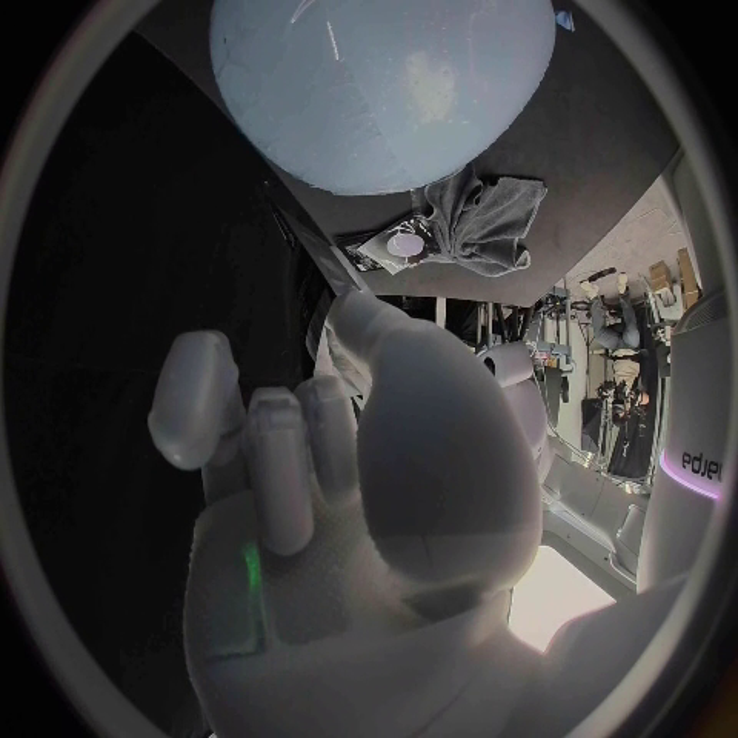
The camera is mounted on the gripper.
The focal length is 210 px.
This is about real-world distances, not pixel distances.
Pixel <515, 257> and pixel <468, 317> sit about 172.0 cm from each other.
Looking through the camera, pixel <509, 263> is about 34.7 cm away.
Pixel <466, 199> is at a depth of 25.9 cm.
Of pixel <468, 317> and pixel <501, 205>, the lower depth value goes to pixel <501, 205>.
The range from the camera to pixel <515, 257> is 34.5 cm.
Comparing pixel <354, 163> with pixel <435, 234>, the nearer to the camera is pixel <354, 163>.
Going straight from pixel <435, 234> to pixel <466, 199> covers 10.5 cm.
